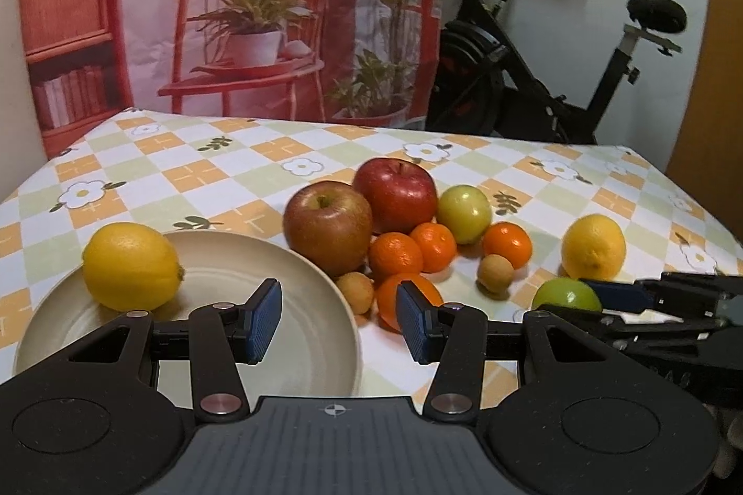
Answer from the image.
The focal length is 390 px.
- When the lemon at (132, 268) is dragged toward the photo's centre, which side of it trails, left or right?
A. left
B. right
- A.
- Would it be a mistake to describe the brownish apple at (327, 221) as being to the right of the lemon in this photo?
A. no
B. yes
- A.
